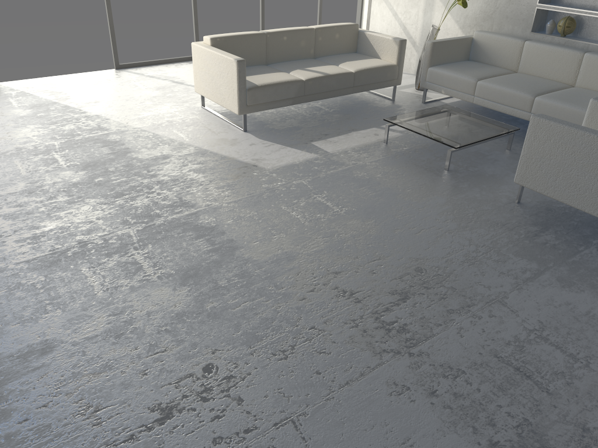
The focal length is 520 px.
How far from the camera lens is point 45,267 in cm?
257

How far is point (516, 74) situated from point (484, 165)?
1.47m

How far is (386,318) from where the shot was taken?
231 cm

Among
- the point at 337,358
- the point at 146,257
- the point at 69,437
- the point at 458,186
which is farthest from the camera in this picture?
the point at 458,186

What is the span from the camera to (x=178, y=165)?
3685 mm

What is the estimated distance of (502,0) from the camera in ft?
16.7

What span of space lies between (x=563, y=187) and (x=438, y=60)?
97.3 inches

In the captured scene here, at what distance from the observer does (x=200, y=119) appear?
4.55 meters

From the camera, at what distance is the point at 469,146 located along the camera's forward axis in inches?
149

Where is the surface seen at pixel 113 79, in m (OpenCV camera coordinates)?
(-2.01, -1.56, 5.60)

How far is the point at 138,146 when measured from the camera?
13.0 feet

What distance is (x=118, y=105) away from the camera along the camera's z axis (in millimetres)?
4821

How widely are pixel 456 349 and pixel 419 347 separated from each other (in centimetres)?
15

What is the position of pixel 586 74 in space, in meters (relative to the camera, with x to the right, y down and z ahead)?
(2.44, -1.28, 4.41)

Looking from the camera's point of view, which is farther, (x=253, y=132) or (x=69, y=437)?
(x=253, y=132)

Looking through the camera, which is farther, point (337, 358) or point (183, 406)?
point (337, 358)

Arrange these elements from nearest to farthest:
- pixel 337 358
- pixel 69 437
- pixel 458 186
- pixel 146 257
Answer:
pixel 69 437 < pixel 337 358 < pixel 146 257 < pixel 458 186

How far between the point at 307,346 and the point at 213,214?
123 cm

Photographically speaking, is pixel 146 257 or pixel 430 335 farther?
pixel 146 257

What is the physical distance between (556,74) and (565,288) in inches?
111

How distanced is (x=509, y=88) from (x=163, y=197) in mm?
3018

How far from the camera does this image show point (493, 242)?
114 inches

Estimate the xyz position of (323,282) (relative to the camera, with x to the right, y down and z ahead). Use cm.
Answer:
(12, 29, 253)
